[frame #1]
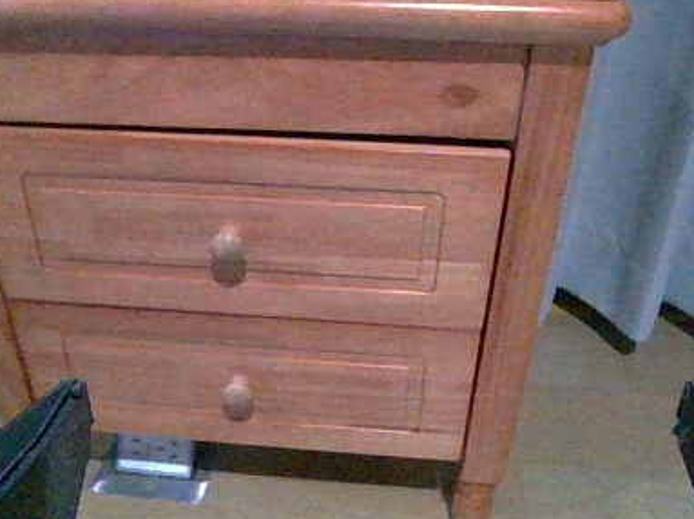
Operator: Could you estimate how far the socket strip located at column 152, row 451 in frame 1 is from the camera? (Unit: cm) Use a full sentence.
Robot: The estimated depth of the socket strip located at column 152, row 451 in frame 1 from the camera is 71.3cm.
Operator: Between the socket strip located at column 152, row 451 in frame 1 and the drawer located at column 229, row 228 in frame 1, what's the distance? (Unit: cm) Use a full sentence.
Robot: distance from the socket strip located at column 152, row 451 in frame 1 to the drawer located at column 229, row 228 in frame 1 is roughly 31.6cm
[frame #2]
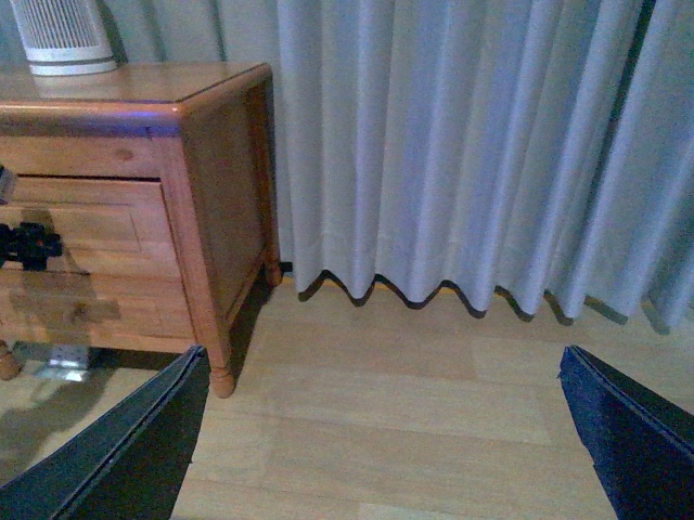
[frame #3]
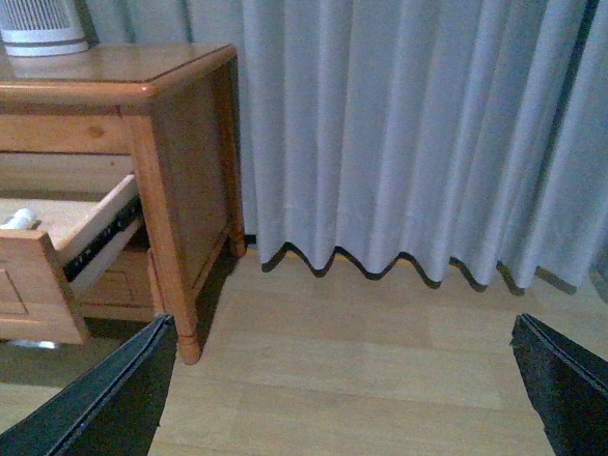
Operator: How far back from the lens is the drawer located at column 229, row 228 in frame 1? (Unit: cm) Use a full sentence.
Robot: The depth of the drawer located at column 229, row 228 in frame 1 is 50.6cm.
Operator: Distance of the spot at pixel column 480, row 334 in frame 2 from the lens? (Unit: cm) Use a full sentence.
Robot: The z-distance from the camera to the spot at pixel column 480, row 334 in frame 2 is 90.5cm.
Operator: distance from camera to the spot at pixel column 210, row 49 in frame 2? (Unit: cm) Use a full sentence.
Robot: The camera's distance to the spot at pixel column 210, row 49 in frame 2 comes out to 77.7cm.
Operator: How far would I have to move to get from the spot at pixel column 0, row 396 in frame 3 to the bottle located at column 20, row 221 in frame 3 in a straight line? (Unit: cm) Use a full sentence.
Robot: The Euclidean distance from the spot at pixel column 0, row 396 in frame 3 to the bottle located at column 20, row 221 in frame 3 measures 36.6cm.
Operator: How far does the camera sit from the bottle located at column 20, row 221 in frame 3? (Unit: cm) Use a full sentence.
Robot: The photo places the bottle located at column 20, row 221 in frame 3 at a depth of 54.2cm.
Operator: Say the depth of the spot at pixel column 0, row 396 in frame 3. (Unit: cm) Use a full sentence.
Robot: The depth at the spot at pixel column 0, row 396 in frame 3 is 69.8cm.
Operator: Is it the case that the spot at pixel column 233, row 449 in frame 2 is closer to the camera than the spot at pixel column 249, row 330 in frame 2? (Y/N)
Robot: Y
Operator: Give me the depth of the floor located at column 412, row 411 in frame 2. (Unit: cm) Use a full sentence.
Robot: In camera coordinates, the floor located at column 412, row 411 in frame 2 has a depth of 73.6cm.
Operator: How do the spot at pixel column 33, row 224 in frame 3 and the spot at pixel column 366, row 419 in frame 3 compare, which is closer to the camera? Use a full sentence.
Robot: Between the spot at pixel column 33, row 224 in frame 3 and the spot at pixel column 366, row 419 in frame 3, the one that comes first in depth is the spot at pixel column 33, row 224 in frame 3.
